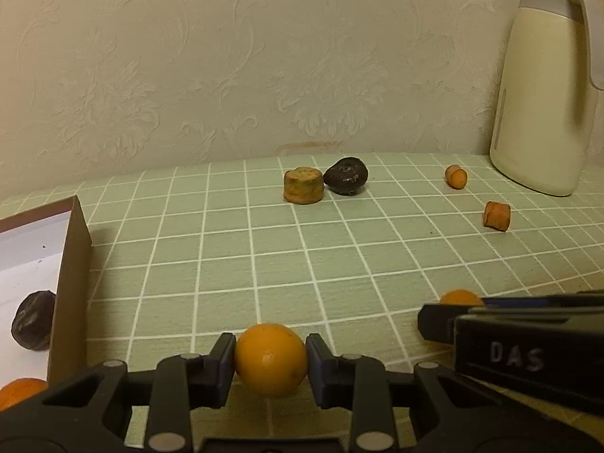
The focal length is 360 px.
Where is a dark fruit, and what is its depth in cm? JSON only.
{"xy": [345, 176], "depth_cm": 30.6}
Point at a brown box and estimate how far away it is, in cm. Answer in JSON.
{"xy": [37, 249], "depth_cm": 24.6}
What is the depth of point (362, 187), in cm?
32.9
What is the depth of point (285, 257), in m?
0.246
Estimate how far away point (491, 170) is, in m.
0.370
